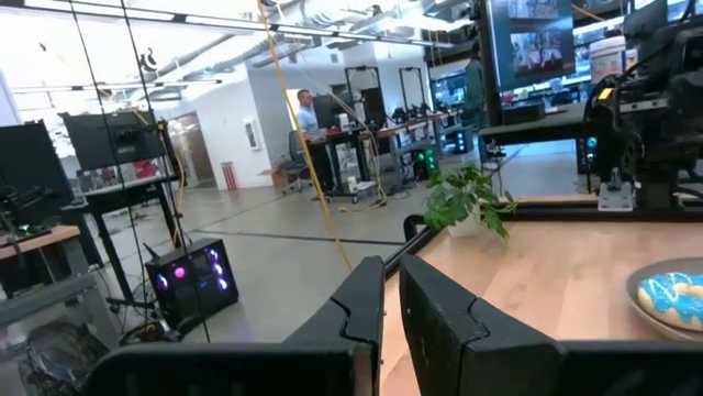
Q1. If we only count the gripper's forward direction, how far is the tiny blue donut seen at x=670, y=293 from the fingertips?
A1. 21.3 cm

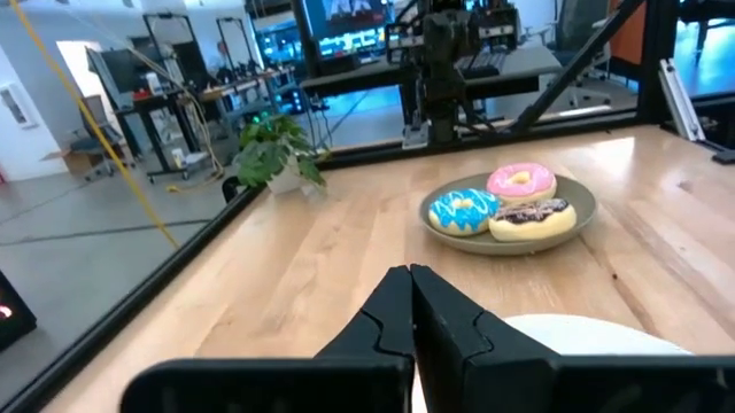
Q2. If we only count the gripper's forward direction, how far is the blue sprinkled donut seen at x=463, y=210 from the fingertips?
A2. 30.1 cm

